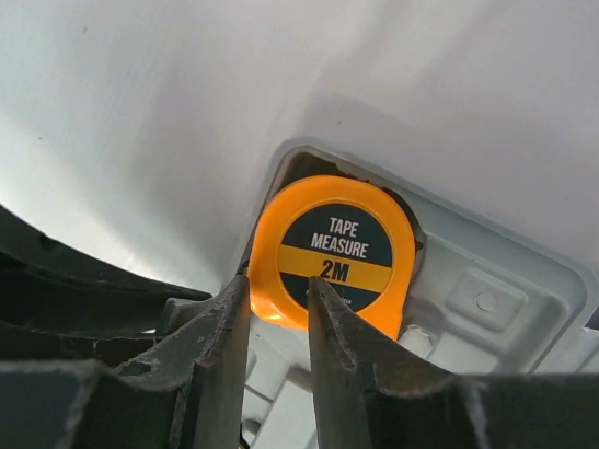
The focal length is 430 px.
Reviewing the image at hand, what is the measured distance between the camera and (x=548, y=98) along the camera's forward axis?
151 mm

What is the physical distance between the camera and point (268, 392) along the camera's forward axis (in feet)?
0.66

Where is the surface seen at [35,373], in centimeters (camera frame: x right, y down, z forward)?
(-2.1, 1.2, 3.3)

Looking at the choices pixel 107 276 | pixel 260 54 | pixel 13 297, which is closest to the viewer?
pixel 13 297

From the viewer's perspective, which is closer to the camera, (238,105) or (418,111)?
(418,111)

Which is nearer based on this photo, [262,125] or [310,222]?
[310,222]

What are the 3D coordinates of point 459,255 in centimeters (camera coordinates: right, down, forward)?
(6.2, 1.2, 16.9)

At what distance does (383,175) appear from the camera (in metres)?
0.17

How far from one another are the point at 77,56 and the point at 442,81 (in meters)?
0.17

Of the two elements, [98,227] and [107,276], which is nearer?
[107,276]

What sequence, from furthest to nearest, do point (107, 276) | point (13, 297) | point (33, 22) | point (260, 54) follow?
point (33, 22)
point (260, 54)
point (107, 276)
point (13, 297)

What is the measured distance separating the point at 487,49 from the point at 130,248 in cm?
18.4

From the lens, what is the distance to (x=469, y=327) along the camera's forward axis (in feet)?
0.57

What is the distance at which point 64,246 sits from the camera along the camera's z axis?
0.480ft

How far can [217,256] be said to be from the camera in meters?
0.21

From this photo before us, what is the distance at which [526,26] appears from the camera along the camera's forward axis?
5.83 inches

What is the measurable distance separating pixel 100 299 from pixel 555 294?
16.0 cm

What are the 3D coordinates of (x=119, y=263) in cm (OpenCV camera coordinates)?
(-9.7, 2.1, 22.6)

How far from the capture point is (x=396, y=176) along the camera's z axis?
0.17 m

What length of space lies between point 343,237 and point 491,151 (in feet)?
0.21

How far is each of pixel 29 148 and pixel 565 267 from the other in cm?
25.5

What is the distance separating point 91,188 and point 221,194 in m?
0.08

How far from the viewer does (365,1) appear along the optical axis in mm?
161
